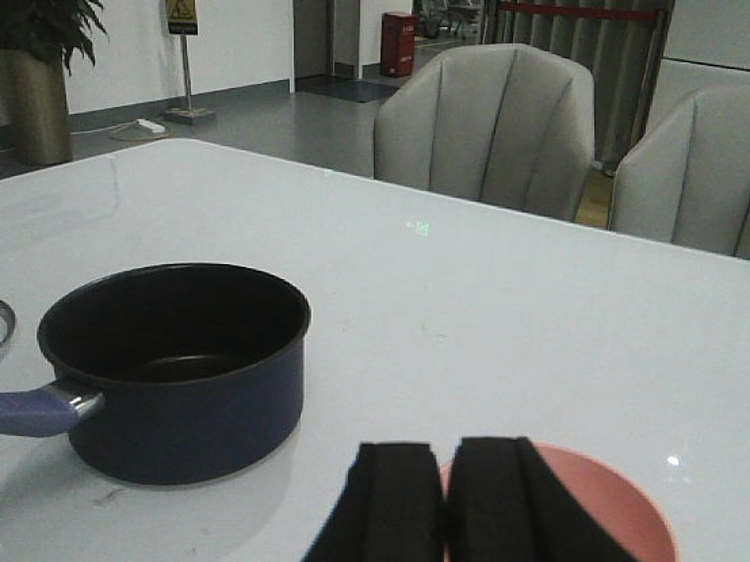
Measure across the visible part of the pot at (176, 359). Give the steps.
Physical size ≈ 15.4 cm
Opposite edges: (52, 363), (303, 383)
Apparent size = √((303 - 52)² + (383 - 363)²) = 252 px
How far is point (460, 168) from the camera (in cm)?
149.0
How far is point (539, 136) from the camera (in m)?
1.387
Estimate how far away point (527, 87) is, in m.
1.410
